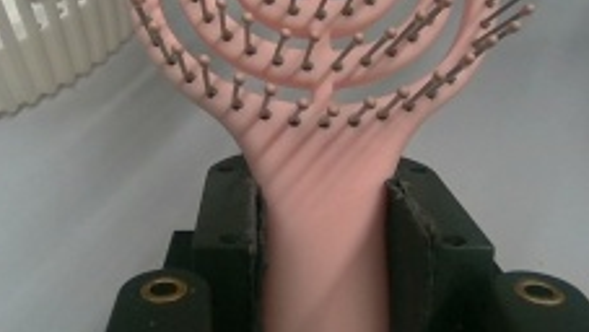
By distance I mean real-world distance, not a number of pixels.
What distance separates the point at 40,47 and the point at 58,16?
0.012 metres

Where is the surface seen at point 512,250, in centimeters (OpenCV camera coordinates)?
(6.9, 2.7, 18.3)

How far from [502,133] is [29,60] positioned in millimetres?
169

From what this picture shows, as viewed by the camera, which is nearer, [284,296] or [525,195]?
[284,296]

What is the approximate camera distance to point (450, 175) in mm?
199

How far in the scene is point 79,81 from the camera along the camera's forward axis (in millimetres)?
211

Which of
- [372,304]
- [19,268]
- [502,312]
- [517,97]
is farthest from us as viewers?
[517,97]

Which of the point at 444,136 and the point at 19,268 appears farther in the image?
the point at 444,136

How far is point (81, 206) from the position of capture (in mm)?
179

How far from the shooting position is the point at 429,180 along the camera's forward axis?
95mm

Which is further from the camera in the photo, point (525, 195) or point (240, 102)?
point (525, 195)

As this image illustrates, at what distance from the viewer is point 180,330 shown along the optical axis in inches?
2.49

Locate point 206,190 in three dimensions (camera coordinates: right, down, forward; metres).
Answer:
(-0.014, 0.004, 0.091)

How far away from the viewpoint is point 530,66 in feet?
0.780

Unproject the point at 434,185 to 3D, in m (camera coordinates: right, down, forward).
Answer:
(0.023, 0.003, 0.093)

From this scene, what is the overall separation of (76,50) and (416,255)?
6.26 inches

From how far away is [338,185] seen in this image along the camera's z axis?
3.54 inches

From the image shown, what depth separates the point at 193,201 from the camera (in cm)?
18.4

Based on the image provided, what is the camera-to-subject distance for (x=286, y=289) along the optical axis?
0.291 feet

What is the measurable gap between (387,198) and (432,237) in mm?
17

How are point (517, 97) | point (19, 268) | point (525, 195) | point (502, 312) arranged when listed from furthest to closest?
point (517, 97)
point (525, 195)
point (19, 268)
point (502, 312)

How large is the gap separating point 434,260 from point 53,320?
0.123 meters

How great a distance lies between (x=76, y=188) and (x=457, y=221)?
0.458ft
